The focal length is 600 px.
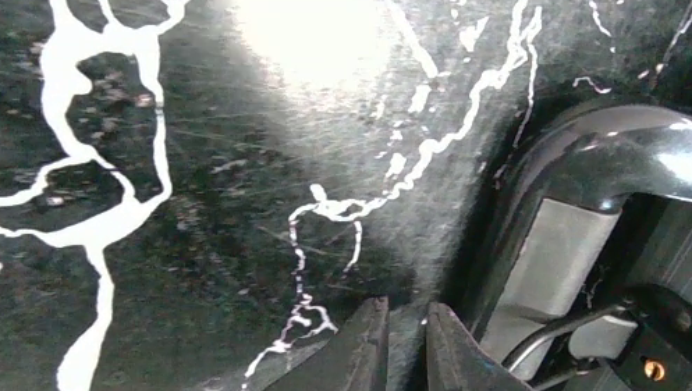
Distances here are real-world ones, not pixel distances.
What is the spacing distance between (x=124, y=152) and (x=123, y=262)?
0.072 feet

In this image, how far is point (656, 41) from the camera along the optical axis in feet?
0.456

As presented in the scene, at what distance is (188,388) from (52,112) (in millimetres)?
70

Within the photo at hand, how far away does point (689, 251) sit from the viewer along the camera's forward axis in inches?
6.03

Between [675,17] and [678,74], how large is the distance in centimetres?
1.8

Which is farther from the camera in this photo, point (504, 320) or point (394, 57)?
point (504, 320)

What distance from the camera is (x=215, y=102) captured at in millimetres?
102

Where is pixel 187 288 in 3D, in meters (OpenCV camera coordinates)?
(-0.030, 0.018, 0.120)

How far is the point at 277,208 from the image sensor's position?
11.9cm

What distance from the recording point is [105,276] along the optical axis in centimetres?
11.1

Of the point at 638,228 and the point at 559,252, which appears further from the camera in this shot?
the point at 638,228

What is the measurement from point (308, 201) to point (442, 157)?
31 millimetres

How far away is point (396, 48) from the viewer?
4.35 inches

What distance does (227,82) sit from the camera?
0.101 m

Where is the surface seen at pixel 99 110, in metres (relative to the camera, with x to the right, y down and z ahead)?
(-0.036, -0.012, 0.095)

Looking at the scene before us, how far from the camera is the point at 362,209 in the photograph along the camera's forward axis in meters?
0.128

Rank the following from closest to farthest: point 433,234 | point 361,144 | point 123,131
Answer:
point 123,131 < point 361,144 < point 433,234

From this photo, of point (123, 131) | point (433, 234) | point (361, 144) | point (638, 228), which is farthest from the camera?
point (638, 228)

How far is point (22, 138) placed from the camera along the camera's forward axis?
93 millimetres

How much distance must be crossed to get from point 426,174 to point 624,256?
8.2 centimetres

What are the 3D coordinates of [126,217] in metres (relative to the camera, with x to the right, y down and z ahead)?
(-0.037, 0.004, 0.106)

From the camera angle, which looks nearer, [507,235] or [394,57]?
[394,57]

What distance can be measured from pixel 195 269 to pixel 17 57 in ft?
0.156
